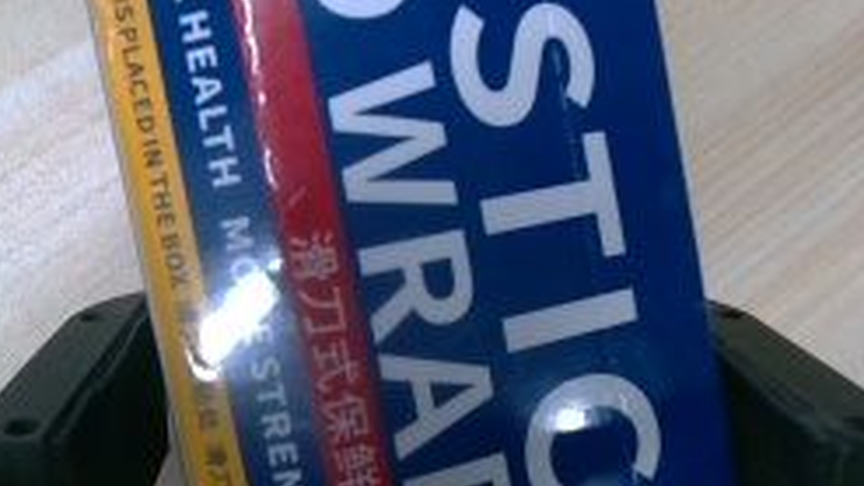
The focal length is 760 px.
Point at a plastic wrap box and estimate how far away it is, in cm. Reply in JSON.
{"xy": [438, 277], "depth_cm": 5.8}
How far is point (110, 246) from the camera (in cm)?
11.2
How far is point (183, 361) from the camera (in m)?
0.06
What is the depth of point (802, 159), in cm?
13.3
